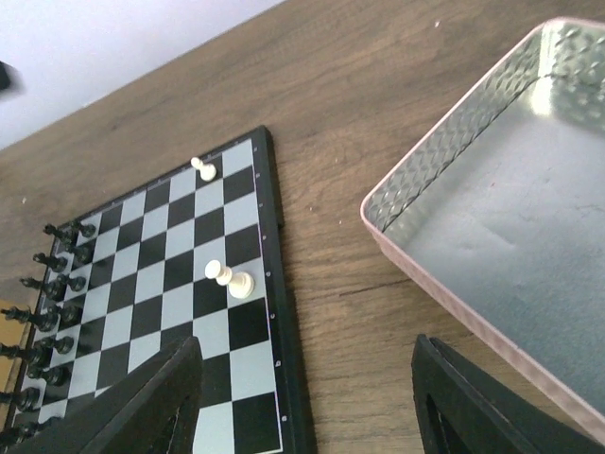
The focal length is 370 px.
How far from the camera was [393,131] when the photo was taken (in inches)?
11.78

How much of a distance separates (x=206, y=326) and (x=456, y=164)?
0.214 m

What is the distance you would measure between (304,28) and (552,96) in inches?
11.02

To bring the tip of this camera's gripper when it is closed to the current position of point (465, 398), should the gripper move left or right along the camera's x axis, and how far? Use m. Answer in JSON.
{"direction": "right", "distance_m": 0.028}

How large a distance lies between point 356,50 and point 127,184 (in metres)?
0.299

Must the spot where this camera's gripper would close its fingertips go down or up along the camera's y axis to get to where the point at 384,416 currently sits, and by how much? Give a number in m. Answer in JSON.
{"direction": "down", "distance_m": 0.074}

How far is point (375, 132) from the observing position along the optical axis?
307 mm

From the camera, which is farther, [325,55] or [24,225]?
[24,225]

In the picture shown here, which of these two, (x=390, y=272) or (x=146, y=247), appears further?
(x=146, y=247)

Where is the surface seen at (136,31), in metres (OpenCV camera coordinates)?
(-0.239, -0.284, 0.531)

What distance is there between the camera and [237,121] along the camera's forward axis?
39.8 centimetres

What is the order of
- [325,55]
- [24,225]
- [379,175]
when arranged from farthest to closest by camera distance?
1. [24,225]
2. [325,55]
3. [379,175]

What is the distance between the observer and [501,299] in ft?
0.682

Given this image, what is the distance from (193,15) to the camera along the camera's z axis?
1.692ft

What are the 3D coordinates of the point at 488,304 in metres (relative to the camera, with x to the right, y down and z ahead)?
(0.108, 0.044, 0.210)

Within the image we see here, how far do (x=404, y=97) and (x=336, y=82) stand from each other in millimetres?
77

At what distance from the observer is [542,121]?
24.4 cm

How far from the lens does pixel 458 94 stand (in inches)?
11.34

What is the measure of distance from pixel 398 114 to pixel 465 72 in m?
0.061

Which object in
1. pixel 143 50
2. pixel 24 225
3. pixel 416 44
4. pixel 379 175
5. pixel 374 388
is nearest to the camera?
pixel 374 388

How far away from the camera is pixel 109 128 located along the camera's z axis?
1.721 feet

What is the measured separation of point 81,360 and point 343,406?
231mm

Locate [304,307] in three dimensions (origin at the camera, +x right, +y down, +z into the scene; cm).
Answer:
(0.3, 5.8, 26.3)

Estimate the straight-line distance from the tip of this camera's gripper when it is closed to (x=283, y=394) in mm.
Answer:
146

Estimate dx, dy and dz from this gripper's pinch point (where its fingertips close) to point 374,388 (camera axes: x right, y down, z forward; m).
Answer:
(0.043, 0.062, 0.124)

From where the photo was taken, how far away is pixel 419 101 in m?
0.302

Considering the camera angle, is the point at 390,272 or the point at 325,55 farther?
the point at 325,55
